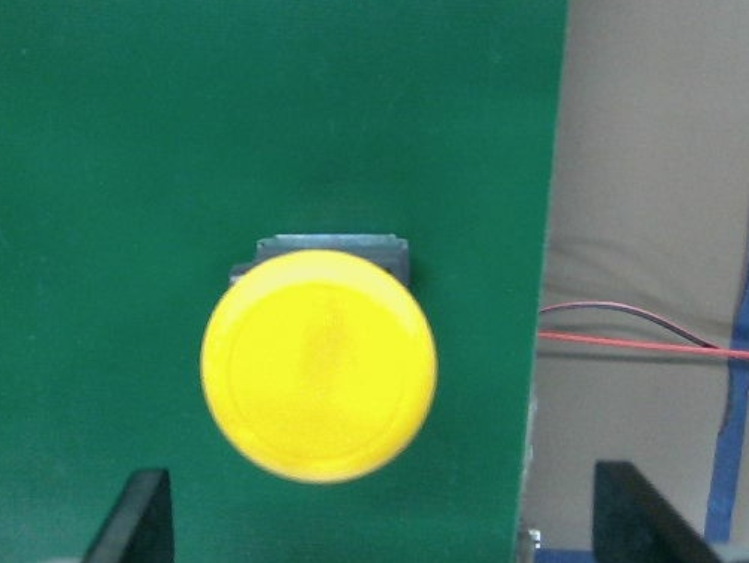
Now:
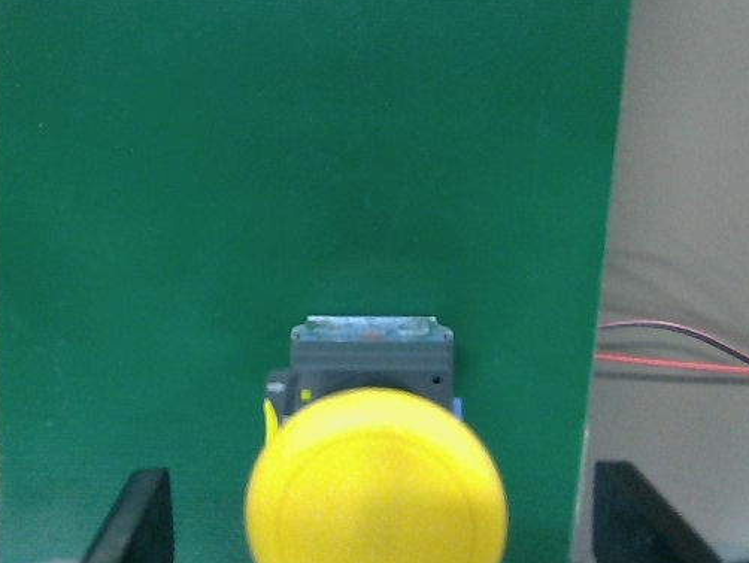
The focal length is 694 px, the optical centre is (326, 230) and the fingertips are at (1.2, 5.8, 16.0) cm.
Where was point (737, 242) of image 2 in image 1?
[686, 229]
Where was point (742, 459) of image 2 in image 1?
[694, 435]
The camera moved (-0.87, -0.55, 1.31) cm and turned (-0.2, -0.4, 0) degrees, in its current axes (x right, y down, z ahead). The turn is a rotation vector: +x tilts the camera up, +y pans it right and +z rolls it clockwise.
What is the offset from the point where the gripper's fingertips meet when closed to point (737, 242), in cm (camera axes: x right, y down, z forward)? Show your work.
Match in image 1: (686, 229)
Lens distortion: small
With the camera's turn undone = (686, 229) rotated by (0.2, 0.4, 0) degrees = (692, 227)
Disparity in x = 692 − 737 = -45 px
Pixels from centre = 692 − 326 = 366 px
Depth = (focal length × move right − pixels from centre × move ahead) ÷ disparity = (694 × (-0.87) − 366 × 1.31) ÷ (-45) = (-603.78 − 479.46) ÷ (-45) = -1083.24 ÷ (-45) = 24.1 cm
Right of the camera = (x − centre x) × depth ÷ focal length = (737 − 326) × 24.1 ÷ 694 = 14.3 cm
Down from the camera = (y − centre y) × depth ÷ focal length = (242 − 230) × 24.1 ÷ 694 = 0.4 cm
Offset = (right, down, depth) − fingertips = (14.3, 0.4, 24.1) − (1.2, 5.8, 16.0) = (13.1, -5.4, 8.1) cm
Between the fingers? no
